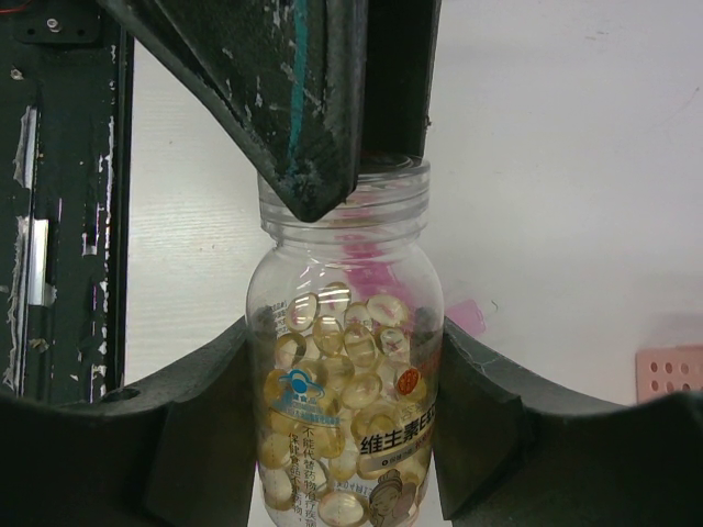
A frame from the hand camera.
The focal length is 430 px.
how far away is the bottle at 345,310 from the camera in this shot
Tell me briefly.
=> It's roughly 9.0 cm from the lens.
